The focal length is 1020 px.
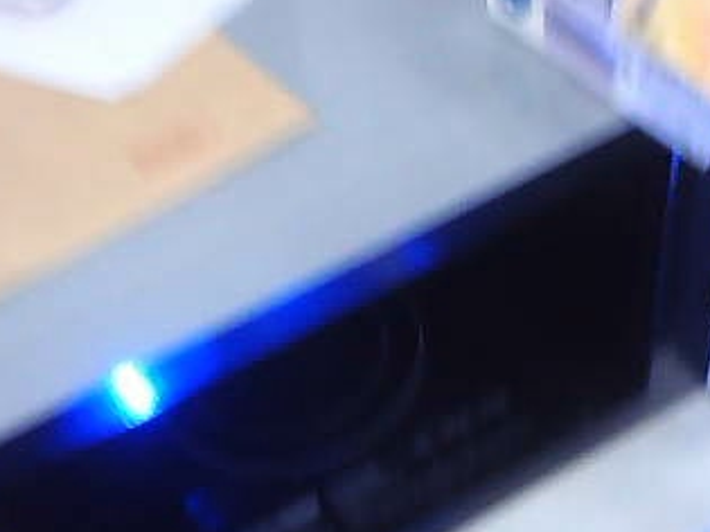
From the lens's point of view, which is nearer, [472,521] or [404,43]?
[404,43]

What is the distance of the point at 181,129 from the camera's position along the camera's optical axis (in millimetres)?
404

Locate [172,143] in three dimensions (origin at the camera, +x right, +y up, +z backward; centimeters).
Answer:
(-7.1, 4.8, -39.9)

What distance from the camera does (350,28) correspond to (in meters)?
0.43

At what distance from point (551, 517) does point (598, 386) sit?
7.6cm

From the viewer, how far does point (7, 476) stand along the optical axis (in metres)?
0.33

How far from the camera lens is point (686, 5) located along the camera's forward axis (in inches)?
13.35

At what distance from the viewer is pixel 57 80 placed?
436mm

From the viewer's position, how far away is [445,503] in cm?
52.1

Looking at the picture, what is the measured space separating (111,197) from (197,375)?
0.08 meters

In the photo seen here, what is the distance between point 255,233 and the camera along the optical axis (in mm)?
362

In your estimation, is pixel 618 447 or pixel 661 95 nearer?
pixel 661 95

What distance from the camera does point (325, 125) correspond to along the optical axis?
15.54 inches

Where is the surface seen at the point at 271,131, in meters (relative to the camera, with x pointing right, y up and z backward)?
(-0.032, 0.052, -0.395)

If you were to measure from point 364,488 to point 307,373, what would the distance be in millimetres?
81

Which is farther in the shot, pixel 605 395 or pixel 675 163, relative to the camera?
pixel 605 395

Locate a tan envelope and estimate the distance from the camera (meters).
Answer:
(48, 113), 0.422 meters

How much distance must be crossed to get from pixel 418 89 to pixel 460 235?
0.07m
